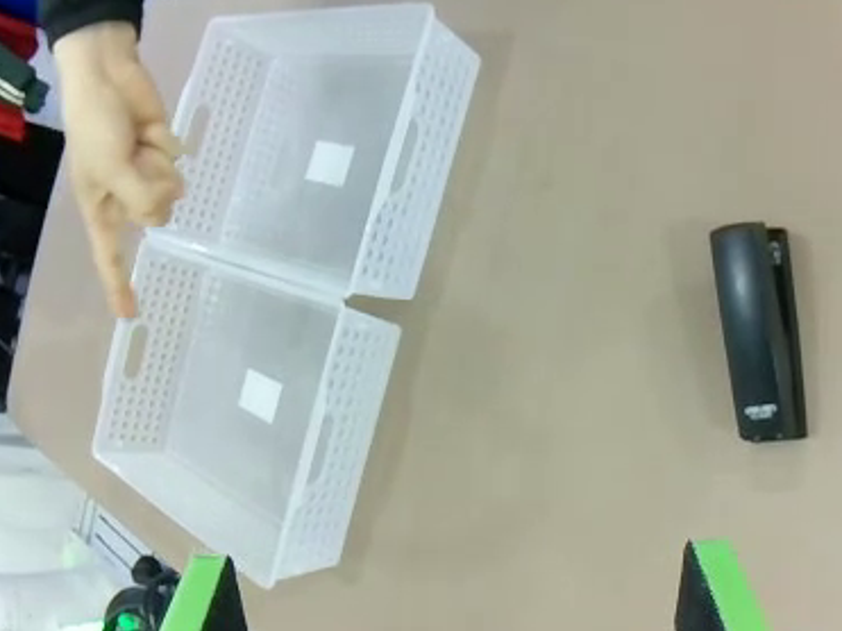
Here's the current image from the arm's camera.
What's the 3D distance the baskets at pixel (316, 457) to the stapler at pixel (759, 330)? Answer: About 30.9 centimeters, straight-line.
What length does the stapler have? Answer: 11.3 centimeters.
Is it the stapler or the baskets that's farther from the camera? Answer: That's the baskets.
